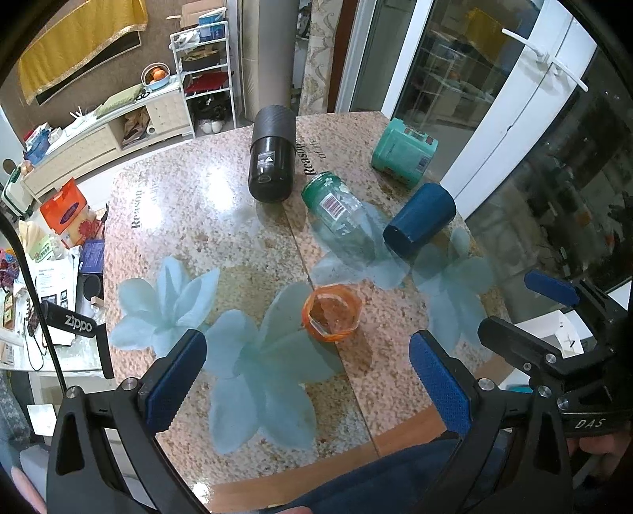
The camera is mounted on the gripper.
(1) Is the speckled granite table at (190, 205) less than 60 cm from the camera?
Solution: Yes.
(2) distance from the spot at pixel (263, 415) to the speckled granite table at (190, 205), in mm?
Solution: ~331 mm.
